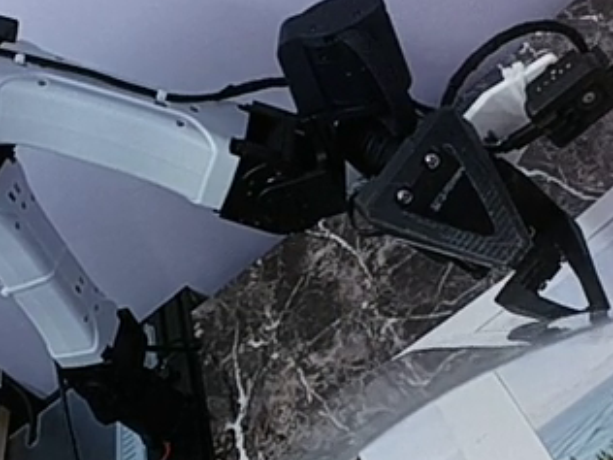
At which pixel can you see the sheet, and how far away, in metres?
[396, 441], 0.486 metres

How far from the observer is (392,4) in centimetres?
73.0

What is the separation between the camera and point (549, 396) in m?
0.43

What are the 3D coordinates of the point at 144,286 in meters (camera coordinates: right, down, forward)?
(-0.206, 0.072, 0.827)

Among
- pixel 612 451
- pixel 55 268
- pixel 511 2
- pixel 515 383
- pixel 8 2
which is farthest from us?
pixel 511 2

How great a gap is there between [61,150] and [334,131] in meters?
0.18

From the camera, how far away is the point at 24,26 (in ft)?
2.08

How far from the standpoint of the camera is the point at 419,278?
1.951 ft

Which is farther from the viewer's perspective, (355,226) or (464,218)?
(355,226)

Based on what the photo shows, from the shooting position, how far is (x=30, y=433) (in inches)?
32.46

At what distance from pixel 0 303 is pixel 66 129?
1.552 ft

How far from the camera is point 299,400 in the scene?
582 mm

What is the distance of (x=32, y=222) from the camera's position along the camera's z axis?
49.0 centimetres

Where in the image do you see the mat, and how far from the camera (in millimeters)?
[513, 429], 431 millimeters

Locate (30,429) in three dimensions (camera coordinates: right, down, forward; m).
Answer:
(-0.374, 0.275, 0.827)

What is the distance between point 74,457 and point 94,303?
0.28 meters

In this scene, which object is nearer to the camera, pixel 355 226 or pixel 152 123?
pixel 152 123

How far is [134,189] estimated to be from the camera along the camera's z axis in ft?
2.50

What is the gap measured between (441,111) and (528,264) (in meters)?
0.12
